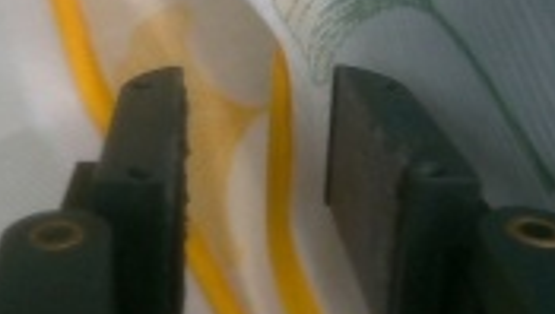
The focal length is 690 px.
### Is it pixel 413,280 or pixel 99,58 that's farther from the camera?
pixel 99,58

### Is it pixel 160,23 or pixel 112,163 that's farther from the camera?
pixel 160,23

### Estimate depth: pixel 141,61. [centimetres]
13.5 centimeters

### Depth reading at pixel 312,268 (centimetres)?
13.2 centimeters

